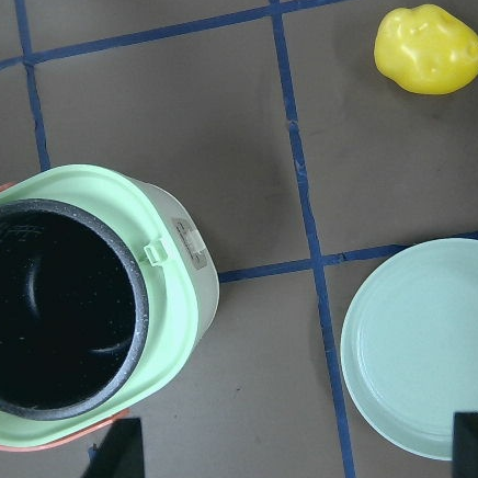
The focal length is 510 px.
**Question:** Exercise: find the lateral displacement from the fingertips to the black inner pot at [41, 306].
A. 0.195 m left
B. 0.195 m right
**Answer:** A. 0.195 m left

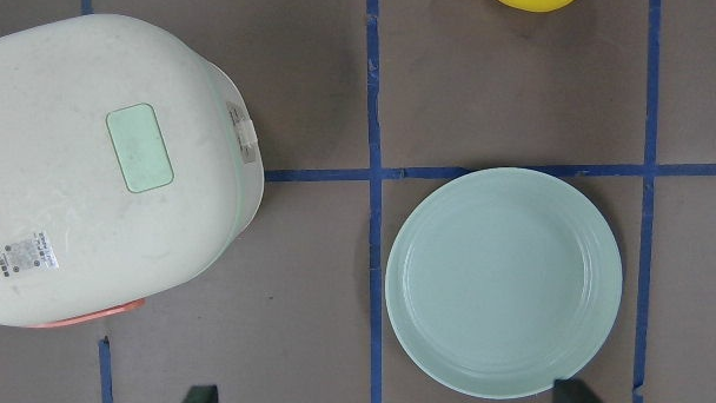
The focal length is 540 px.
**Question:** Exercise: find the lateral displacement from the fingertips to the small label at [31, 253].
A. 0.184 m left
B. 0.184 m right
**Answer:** A. 0.184 m left

